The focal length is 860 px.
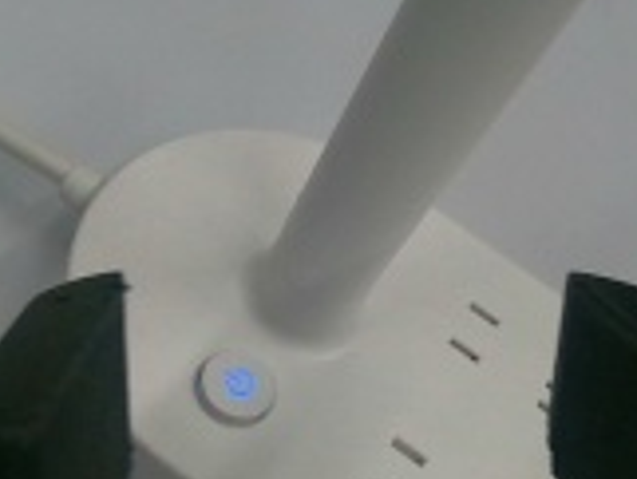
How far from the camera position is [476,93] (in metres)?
0.13

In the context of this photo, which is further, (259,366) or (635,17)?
(635,17)

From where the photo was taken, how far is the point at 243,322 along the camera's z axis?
17.9cm

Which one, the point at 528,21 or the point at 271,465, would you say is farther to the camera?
the point at 271,465

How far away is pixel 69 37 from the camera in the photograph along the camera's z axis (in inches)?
9.98

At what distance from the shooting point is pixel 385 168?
0.14 m

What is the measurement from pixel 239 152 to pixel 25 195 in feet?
0.19

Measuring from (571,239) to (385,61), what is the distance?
0.16m

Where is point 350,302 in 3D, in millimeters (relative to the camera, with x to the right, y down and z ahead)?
(6, 13, 172)

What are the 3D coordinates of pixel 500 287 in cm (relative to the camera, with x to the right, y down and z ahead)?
(4.4, 1.2, 21.2)

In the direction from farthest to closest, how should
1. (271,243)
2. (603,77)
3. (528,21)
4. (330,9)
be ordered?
(603,77) > (330,9) > (271,243) > (528,21)

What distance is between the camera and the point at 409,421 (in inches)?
7.08

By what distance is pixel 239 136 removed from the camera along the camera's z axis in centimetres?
21.0

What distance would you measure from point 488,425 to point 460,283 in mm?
37

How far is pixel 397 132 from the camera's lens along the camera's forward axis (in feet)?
0.45

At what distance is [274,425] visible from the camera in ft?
0.56

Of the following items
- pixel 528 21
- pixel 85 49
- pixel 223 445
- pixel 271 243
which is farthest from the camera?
pixel 85 49

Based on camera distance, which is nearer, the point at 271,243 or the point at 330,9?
the point at 271,243

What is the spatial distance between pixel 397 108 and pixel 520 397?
88 mm

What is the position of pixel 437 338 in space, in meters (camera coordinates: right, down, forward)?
(0.026, 0.023, 0.195)

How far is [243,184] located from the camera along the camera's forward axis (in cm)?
20.2

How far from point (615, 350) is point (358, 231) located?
72mm

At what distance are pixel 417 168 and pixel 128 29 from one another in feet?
0.50
